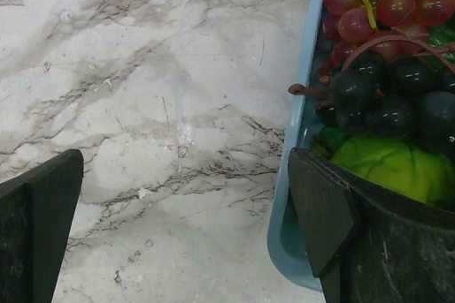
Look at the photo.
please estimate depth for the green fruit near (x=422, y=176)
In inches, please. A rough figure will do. about 6 inches
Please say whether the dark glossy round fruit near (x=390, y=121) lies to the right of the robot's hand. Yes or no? yes
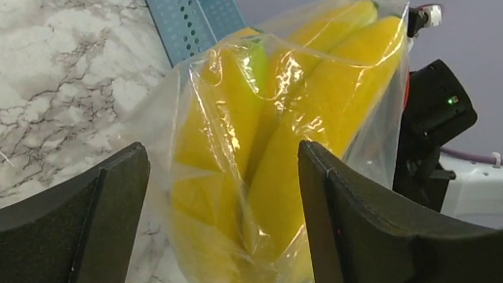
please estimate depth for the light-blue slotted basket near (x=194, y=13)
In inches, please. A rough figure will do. about 22 inches
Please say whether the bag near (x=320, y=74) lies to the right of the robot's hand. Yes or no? yes
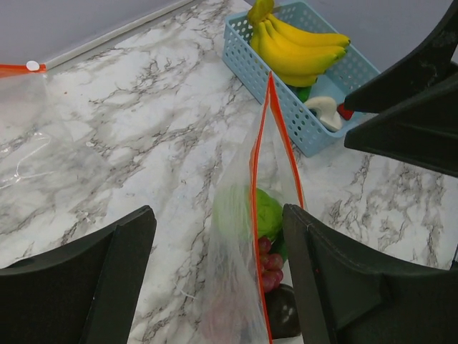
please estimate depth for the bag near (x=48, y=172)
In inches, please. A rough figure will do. about 15 inches
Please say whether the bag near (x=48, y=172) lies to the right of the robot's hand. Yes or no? no
